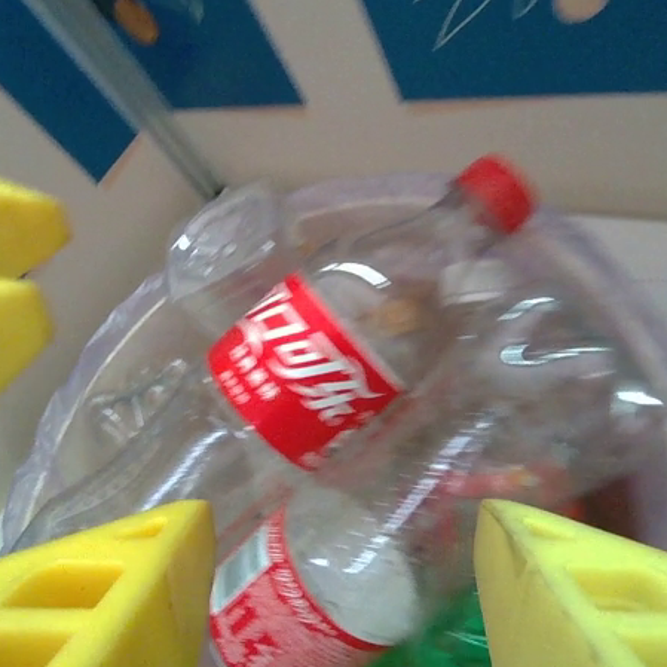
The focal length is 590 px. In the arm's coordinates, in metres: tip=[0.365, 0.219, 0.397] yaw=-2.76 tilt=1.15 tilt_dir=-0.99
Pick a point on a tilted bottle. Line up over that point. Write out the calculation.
Tilted bottle: pixel (302, 372)
Spot straight below the gripper: (477, 627)
Gap right in the picture: about -0.040 m
Gap up in the picture: about 0.072 m
Picture right, in the arm's axes = (cos(yaw), sin(yaw)) = (cos(-2.76), sin(-2.76)) = (-0.928, -0.372)
Picture up, in the arm's axes = (-sin(yaw), cos(yaw)) = (0.372, -0.928)
Move = gap right * picture right + gap up * picture up = -0.040 * (-0.928, -0.372) + 0.072 * (0.372, -0.928) = (0.064, -0.052) m
Target = tip + move = (0.365, 0.219) + (0.064, -0.052) = (0.429, 0.167) m
Length of the move = sqrt(0.064^2 + (-0.052)^2) = 0.082 m
Lined up before the move (within 0.02 m)? 0.082 >= 0.02, so no
